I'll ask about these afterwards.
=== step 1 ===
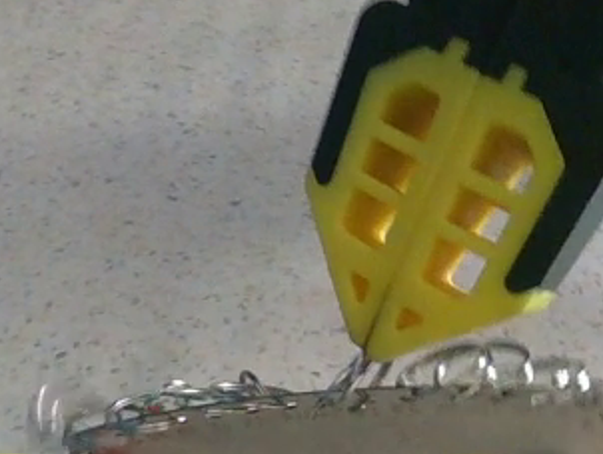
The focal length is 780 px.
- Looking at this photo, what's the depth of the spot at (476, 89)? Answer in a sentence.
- Seen from the camera, the spot at (476, 89) lies at a depth of 13.9 cm.
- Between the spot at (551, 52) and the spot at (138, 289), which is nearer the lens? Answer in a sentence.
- Looking at the spot at (138, 289) and the spot at (551, 52), what sits nearer the lens is the spot at (551, 52).
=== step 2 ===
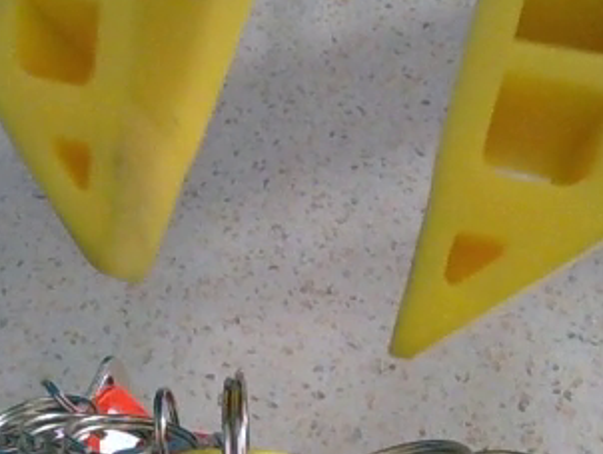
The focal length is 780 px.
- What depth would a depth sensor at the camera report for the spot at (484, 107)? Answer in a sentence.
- The depth at the spot at (484, 107) is 7.7 cm.
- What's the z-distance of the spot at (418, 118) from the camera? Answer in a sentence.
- The estimated depth of the spot at (418, 118) from the camera is 34.3 cm.
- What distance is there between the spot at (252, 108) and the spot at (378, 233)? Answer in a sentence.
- The direct distance between the spot at (252, 108) and the spot at (378, 233) works out to 8.8 cm.
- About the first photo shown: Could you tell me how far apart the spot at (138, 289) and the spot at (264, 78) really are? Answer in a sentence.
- The spot at (264, 78) lies at a distance from the spot at (138, 289) of about 15.4 cm.
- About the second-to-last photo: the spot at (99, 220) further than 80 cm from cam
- no
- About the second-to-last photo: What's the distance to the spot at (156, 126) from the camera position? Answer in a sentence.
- The spot at (156, 126) has a depth from the camera of 41.8 cm.
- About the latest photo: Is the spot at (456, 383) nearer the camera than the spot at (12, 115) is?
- no
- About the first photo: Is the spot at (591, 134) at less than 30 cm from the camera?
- yes
